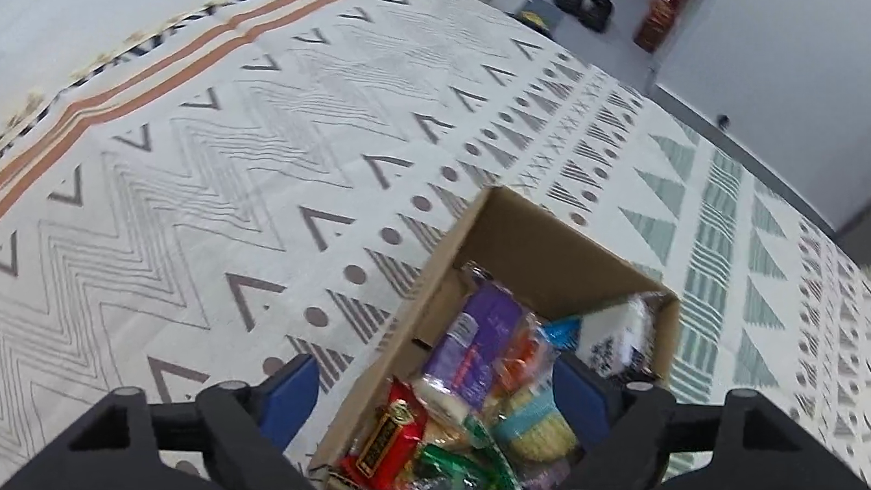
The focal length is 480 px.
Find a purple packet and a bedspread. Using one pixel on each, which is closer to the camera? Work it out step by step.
Purple packet: pixel (461, 359), depth ≈ 26.7 cm
Bedspread: pixel (238, 196), depth ≈ 35.3 cm
Compare the depths: 26.7 < 35.3
Answer: purple packet
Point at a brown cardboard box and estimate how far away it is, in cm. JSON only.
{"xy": [558, 272], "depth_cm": 31.8}
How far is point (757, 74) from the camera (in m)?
1.218
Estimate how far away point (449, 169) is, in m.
0.428
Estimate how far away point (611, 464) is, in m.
0.069
